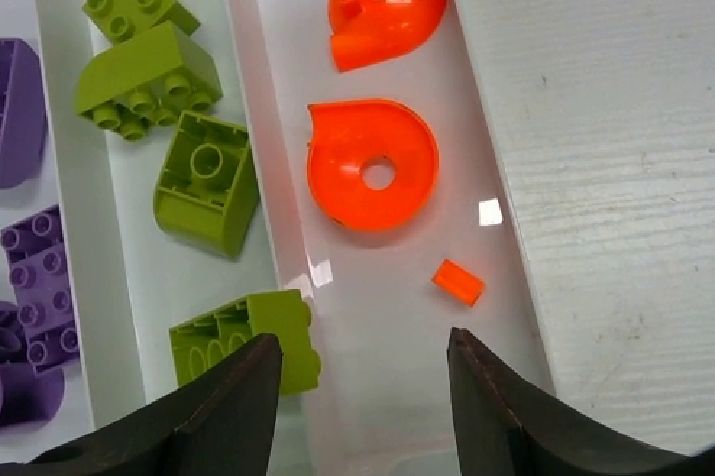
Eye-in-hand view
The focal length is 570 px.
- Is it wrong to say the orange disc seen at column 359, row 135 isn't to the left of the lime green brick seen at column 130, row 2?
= no
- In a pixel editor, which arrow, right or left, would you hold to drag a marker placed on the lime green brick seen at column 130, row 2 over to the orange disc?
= right
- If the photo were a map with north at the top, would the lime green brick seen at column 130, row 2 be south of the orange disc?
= no
